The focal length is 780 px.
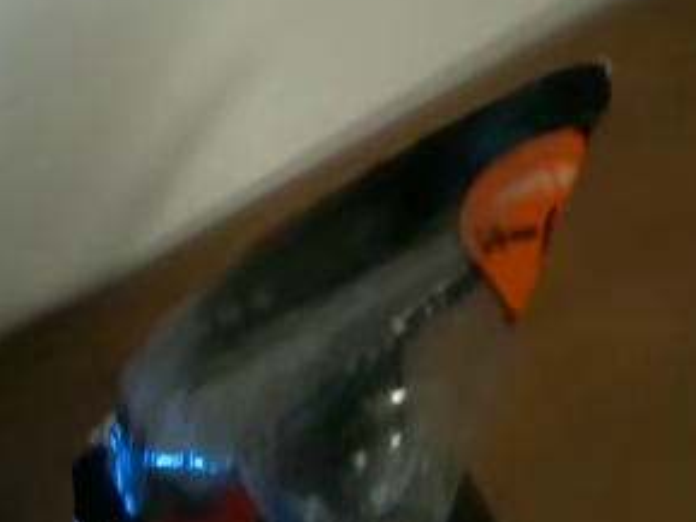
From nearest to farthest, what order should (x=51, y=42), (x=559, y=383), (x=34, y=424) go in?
1. (x=51, y=42)
2. (x=559, y=383)
3. (x=34, y=424)

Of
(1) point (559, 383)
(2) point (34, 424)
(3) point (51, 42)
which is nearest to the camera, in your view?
(3) point (51, 42)

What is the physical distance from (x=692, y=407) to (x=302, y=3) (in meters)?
0.195

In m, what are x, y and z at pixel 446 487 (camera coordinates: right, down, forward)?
(0.010, 0.023, 0.081)

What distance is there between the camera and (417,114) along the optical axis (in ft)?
1.119

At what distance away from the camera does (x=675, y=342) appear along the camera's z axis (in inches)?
11.01

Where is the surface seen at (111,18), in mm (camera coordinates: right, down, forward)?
(-75, -77, 245)

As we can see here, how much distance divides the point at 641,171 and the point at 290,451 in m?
0.267

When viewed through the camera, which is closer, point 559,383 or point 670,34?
point 559,383

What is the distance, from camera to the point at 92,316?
37.1 cm

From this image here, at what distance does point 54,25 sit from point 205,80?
0.058m

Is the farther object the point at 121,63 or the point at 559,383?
the point at 559,383

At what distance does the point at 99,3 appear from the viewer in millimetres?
239

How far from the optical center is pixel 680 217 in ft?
0.967

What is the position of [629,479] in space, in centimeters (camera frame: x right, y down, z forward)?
(9.7, 7.5, 27.0)

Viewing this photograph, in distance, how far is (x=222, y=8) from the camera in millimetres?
256

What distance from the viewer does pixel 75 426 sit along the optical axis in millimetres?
353

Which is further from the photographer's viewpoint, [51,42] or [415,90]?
[415,90]

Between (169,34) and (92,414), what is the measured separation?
0.178 metres

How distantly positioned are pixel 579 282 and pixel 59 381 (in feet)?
0.767

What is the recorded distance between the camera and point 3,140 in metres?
0.274

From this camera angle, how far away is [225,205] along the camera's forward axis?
35.1cm

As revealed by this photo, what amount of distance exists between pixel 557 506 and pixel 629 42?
0.193m
